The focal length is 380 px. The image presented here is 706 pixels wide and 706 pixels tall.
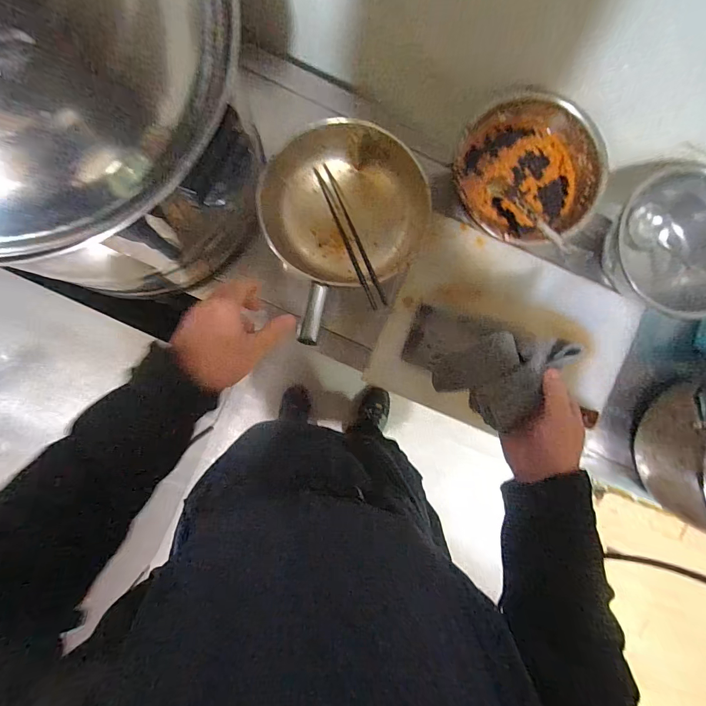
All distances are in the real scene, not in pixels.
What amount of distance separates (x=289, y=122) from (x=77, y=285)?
0.44 meters

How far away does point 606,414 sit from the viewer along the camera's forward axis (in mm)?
641

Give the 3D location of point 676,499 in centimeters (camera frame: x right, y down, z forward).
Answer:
(47.0, 21.4, 56.8)

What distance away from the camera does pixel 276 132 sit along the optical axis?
62.6 cm

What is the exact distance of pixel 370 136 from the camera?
54.4 centimetres

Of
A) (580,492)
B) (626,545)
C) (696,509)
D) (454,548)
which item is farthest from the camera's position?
(626,545)

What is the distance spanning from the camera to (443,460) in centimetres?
159.8

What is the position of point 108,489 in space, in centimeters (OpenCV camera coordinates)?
(-22.2, 12.4, 33.7)

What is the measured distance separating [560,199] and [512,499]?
0.44 meters

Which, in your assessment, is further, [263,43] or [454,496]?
[454,496]

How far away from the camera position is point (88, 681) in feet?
0.91

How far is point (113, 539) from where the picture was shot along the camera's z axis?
330 millimetres

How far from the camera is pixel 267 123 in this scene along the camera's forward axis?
616mm

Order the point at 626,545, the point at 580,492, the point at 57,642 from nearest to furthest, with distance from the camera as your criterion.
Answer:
the point at 57,642 → the point at 580,492 → the point at 626,545

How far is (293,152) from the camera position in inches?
21.01

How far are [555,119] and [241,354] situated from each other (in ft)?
1.82

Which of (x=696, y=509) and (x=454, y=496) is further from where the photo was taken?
(x=454, y=496)

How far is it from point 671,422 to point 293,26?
809mm

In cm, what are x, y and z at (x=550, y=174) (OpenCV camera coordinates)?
(29.4, -26.7, 57.7)

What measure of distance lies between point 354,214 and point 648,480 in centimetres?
62.1

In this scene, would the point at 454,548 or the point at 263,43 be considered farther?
the point at 454,548

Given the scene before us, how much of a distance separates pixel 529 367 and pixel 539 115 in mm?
379

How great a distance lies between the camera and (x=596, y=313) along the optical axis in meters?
0.62
